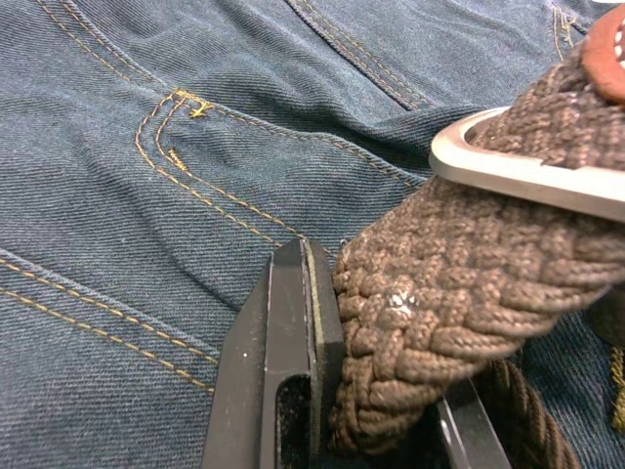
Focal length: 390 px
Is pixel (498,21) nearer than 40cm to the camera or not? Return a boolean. true
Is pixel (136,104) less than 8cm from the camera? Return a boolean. false
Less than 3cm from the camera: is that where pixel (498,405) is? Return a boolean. false
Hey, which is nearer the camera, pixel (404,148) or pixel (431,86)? pixel (404,148)
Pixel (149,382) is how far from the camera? about 8.7cm
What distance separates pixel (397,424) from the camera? about 5.3cm
